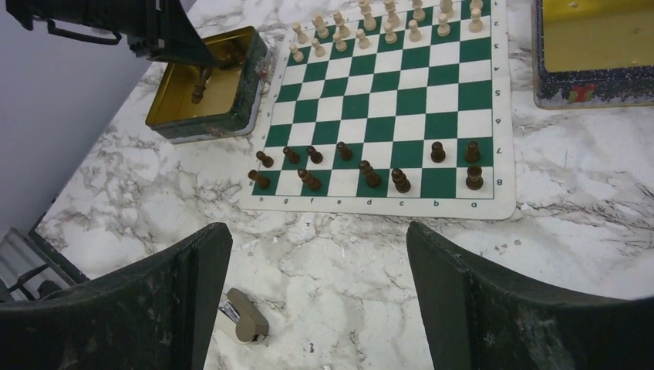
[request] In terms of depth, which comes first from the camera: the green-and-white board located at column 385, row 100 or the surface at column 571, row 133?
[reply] the surface at column 571, row 133
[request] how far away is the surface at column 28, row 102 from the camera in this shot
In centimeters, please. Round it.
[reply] 59 cm
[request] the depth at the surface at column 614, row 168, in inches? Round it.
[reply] 12 in
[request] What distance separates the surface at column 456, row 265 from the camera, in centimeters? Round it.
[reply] 9 cm
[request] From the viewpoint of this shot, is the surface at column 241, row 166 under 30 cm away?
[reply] no
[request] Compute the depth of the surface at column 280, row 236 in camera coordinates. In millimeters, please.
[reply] 415 mm
